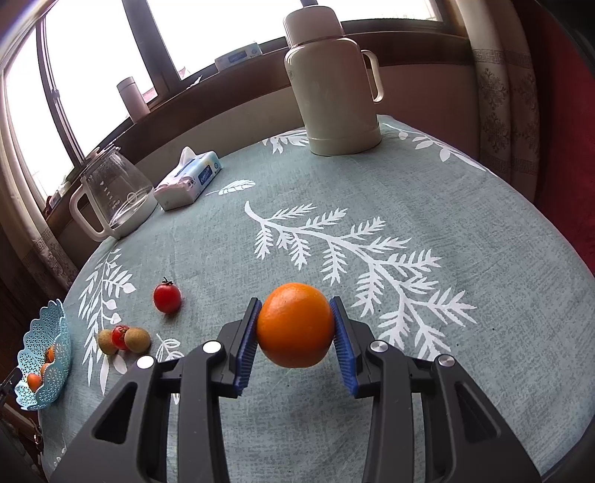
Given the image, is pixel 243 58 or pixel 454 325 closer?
pixel 454 325

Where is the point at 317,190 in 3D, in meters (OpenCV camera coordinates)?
(0.025, -0.064, 0.262)

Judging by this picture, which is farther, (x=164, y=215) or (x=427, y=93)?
(x=427, y=93)

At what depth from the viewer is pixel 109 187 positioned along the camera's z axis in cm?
36.5

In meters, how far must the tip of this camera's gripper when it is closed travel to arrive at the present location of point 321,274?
0.051

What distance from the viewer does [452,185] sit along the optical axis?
192 millimetres

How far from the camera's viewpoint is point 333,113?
11.30 inches

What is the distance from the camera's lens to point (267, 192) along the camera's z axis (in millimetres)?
290

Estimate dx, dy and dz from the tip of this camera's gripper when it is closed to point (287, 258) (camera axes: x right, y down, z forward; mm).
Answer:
(-8, -25, 69)

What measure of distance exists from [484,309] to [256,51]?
2.208 feet

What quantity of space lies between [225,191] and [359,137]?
22.3 cm

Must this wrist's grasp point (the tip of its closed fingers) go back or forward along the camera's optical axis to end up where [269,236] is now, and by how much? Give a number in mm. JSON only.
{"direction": "forward", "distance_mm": 97}

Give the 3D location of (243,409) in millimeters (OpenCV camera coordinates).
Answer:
(-33, 103, 114)

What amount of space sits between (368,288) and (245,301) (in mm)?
96

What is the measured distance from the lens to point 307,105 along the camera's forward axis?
11.68 inches

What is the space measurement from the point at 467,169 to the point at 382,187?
11.2 centimetres

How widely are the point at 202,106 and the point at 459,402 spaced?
705 millimetres

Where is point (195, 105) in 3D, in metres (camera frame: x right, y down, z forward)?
(-0.277, -0.386, 0.503)

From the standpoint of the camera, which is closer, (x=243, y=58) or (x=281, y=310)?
(x=281, y=310)

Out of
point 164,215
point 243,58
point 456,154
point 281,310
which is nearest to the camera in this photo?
point 281,310

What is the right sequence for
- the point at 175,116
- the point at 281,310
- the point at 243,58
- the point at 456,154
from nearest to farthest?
the point at 281,310
the point at 456,154
the point at 243,58
the point at 175,116

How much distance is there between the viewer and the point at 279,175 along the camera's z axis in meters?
0.322

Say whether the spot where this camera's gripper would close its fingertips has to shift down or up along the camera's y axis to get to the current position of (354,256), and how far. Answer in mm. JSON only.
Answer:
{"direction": "up", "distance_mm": 28}

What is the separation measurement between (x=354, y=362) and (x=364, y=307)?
79mm

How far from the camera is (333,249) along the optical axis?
7.48 inches

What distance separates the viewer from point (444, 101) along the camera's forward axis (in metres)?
0.527

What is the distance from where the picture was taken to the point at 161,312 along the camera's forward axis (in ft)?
0.667
